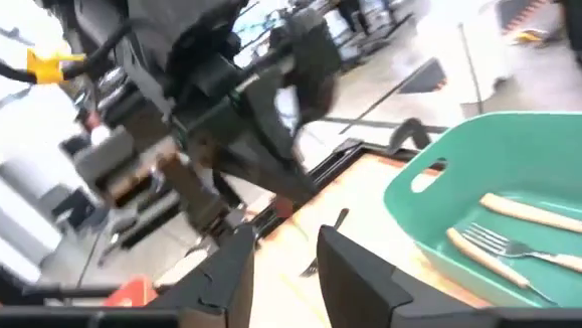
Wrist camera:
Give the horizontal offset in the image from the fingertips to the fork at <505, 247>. 27.5 centimetres right
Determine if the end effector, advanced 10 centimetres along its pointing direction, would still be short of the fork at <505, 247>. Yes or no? yes
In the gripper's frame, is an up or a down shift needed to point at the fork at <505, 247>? down
